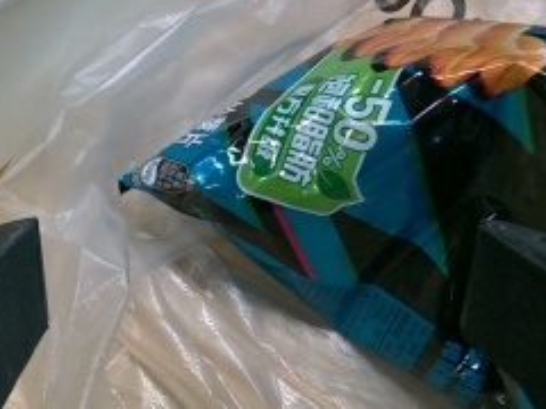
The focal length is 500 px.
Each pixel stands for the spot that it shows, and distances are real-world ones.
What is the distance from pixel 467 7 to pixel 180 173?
18.5 centimetres

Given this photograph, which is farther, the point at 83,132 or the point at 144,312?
the point at 144,312

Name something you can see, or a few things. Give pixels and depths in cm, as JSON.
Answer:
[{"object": "snack bag", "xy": [412, 176], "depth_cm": 14.2}]

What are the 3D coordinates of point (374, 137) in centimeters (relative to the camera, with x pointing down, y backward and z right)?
(-1.8, -13.6, 2.6)

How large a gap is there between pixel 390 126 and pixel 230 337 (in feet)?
0.273

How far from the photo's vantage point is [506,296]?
9.0cm

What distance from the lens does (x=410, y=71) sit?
13.8 cm

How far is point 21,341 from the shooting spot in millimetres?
80

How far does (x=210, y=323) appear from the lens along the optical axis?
0.532ft

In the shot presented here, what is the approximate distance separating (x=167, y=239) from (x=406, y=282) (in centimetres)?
8.0

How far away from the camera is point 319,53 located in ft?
0.562

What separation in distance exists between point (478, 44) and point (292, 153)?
0.191ft

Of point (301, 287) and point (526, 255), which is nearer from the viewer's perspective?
point (526, 255)

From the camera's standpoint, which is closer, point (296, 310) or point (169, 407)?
point (169, 407)

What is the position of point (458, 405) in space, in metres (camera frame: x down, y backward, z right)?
(0.070, -0.180, 0.064)

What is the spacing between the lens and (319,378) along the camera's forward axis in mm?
167

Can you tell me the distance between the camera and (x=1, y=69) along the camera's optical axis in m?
0.131

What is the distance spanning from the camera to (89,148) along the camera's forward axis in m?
0.134
